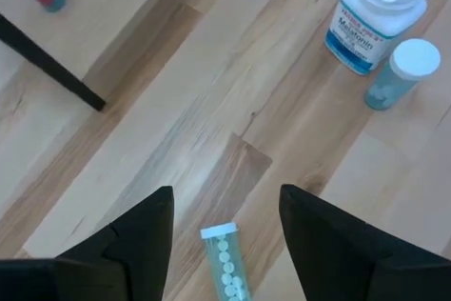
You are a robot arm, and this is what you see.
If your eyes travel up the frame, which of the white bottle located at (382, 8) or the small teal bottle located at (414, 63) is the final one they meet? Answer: the white bottle
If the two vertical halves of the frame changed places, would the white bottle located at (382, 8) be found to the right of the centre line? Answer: no
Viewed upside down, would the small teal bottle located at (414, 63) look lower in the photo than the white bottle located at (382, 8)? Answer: no
